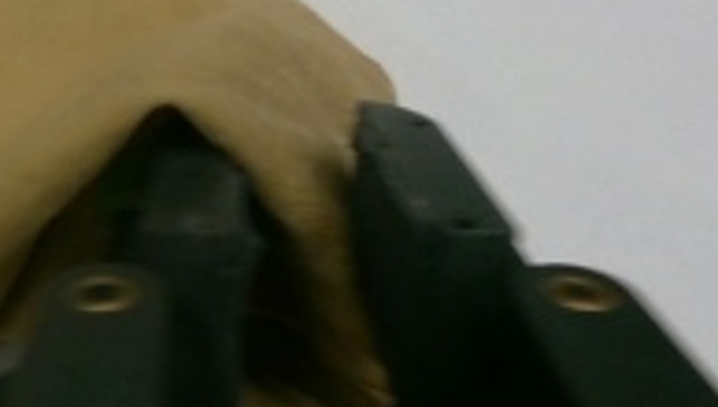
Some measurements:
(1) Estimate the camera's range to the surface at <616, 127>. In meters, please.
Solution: 0.202 m
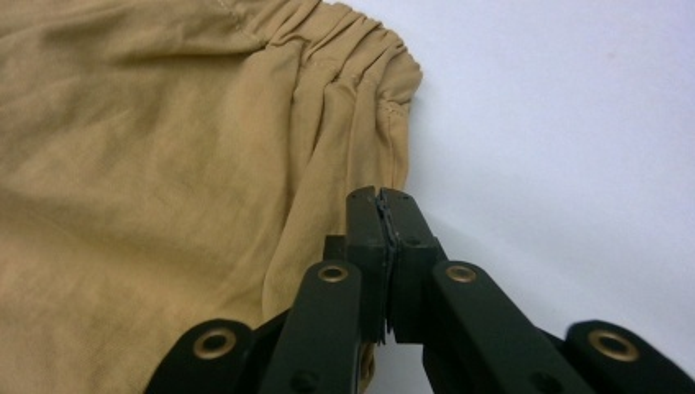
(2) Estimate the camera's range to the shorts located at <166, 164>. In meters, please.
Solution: 0.121 m
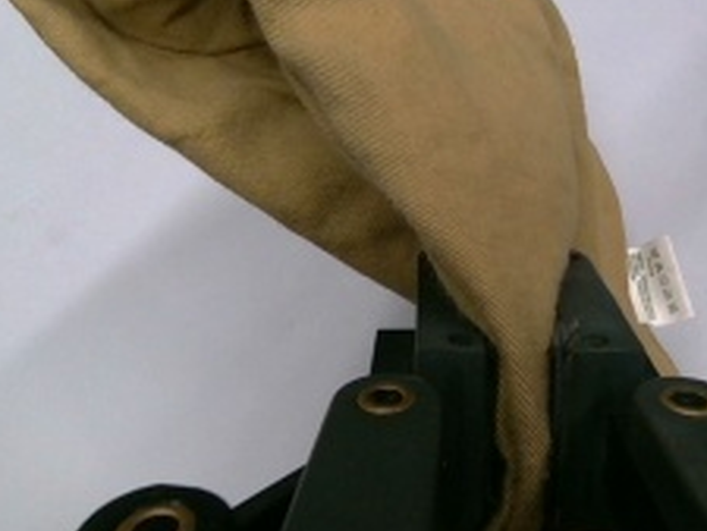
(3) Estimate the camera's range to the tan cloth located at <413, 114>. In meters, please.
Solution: 0.089 m
